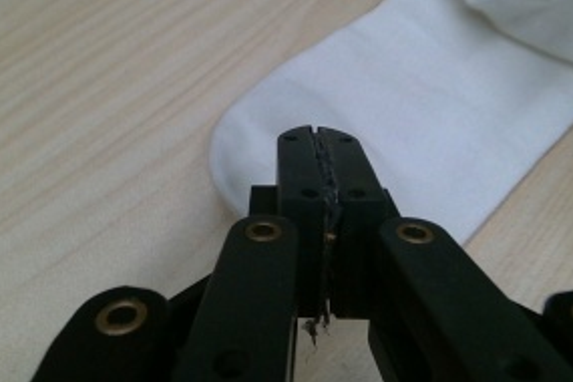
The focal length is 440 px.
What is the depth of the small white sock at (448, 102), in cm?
16.2
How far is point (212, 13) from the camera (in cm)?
17.0
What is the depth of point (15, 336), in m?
0.11
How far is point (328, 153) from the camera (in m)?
0.10
